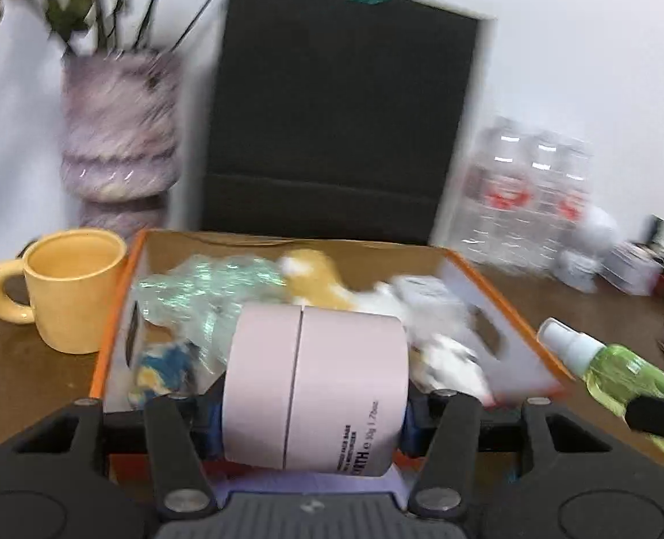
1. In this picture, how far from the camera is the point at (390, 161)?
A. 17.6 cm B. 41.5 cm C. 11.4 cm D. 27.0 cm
B
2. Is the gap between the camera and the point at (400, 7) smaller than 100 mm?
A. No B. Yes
A
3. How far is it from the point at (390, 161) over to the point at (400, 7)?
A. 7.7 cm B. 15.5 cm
B
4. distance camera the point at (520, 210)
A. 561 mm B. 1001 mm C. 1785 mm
A
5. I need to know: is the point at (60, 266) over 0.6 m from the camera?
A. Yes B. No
B
